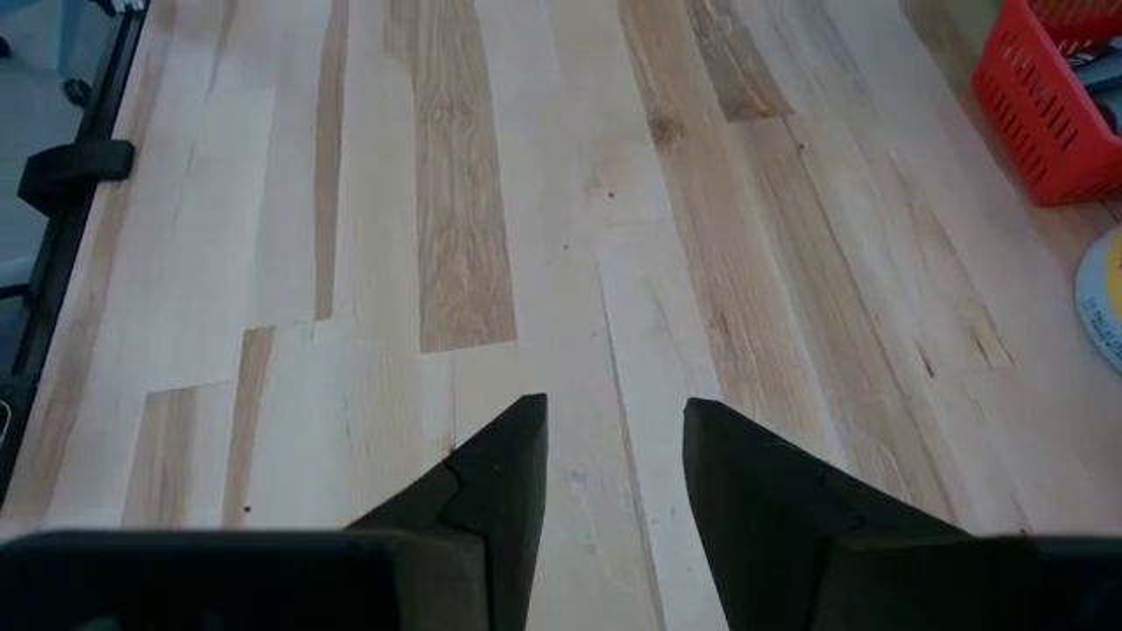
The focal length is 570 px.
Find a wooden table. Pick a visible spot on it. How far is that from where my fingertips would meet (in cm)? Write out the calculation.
Where the fingertips would meet: at (616, 416), depth: about 10.9 cm
Wooden table: at (440, 211), depth: about 30.5 cm
Forward = object depth - fingertip depth = 30.5 - 10.9 = 19.6 cm
Right of the fingertips: about -7.5 cm
Down from the fingertips: about -7.6 cm
Straight-line distance = sqrt(forward^2 + right^2 + down^2) = sqrt(19.6^2 + (-7.5)^2 + (-7.6)^2) = 22.3 cm
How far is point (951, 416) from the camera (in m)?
0.24
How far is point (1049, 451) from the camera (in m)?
0.23
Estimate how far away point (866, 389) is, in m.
0.25
